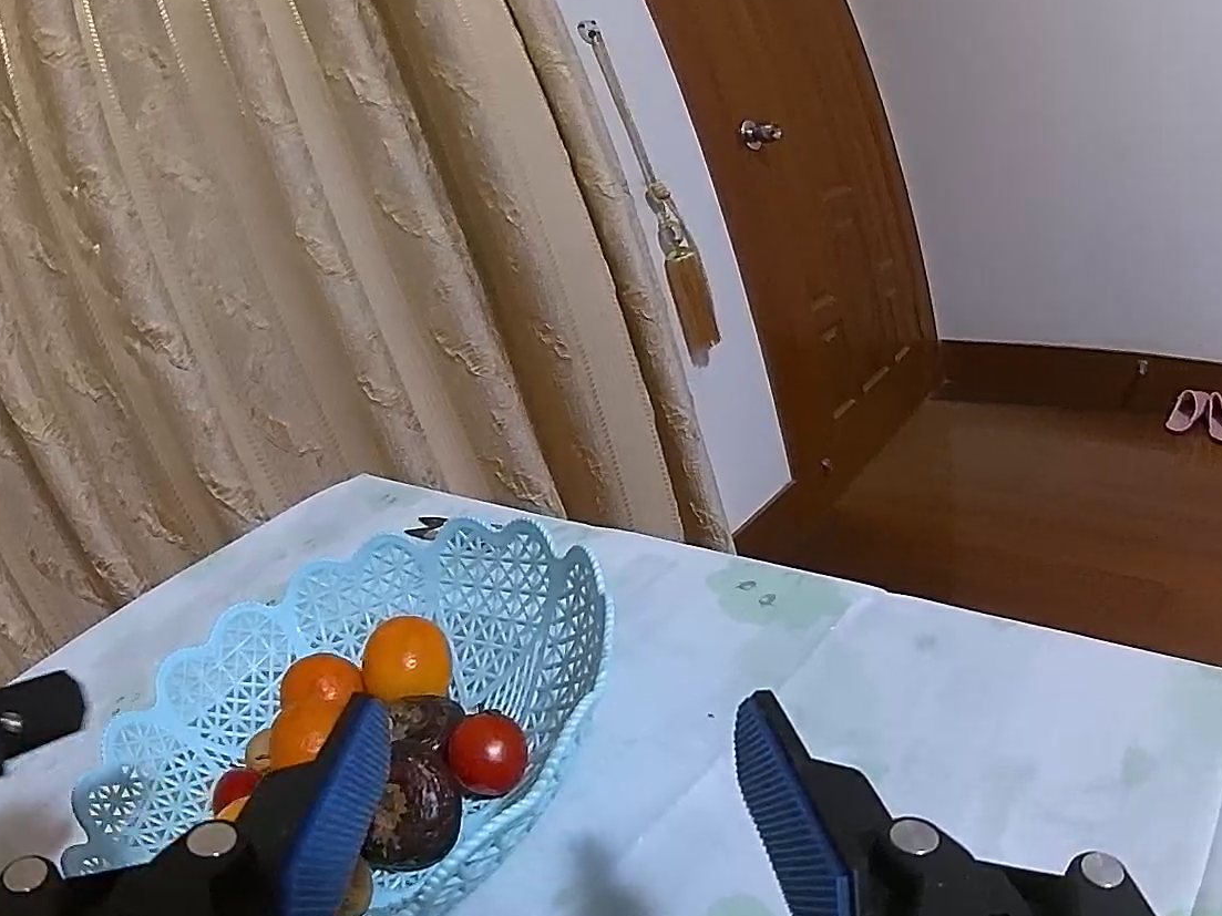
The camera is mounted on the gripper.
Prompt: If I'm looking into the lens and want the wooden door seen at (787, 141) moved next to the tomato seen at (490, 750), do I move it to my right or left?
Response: right

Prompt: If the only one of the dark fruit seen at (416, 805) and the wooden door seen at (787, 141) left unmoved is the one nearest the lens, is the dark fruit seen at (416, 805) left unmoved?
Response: yes

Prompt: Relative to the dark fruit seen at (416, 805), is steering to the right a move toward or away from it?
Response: away from

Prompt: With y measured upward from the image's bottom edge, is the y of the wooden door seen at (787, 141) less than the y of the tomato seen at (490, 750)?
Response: no

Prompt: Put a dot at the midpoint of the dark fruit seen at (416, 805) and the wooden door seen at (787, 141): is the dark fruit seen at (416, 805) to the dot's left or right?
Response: left

